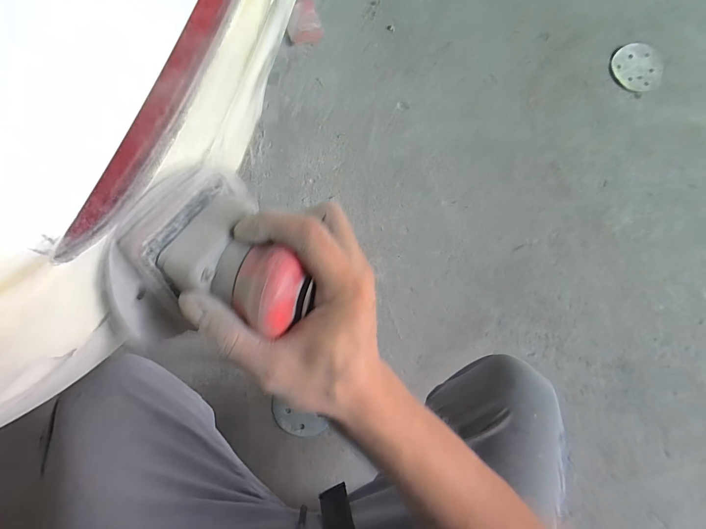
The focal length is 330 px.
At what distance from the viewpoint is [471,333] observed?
67.2cm

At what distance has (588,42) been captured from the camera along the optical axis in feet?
2.473

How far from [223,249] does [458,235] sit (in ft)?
1.933

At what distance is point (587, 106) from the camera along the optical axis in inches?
28.26

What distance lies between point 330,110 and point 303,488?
747mm

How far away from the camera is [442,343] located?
65.6 cm

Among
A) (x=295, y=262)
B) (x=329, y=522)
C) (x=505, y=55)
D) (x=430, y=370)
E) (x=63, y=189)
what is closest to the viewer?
(x=63, y=189)

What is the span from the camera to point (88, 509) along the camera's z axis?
318 millimetres

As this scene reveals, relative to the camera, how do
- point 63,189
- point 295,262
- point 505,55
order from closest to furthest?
point 63,189, point 295,262, point 505,55

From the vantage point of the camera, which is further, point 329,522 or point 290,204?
point 290,204

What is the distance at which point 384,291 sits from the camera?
2.155 ft

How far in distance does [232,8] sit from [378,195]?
50.7cm

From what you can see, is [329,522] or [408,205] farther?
[408,205]

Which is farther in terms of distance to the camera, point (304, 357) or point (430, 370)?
point (430, 370)

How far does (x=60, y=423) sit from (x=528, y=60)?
101.8cm

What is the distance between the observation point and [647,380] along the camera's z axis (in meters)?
0.673

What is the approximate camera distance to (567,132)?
70.4 centimetres

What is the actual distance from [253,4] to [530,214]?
0.658 metres

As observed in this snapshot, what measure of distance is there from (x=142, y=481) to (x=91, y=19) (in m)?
0.396

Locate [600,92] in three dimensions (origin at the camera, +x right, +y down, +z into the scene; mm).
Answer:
(541, -376, 726)

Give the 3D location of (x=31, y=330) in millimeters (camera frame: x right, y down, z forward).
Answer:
(-142, 29, 147)

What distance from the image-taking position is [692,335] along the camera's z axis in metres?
0.675

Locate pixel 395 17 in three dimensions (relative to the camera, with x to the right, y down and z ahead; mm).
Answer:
(94, -543, 730)
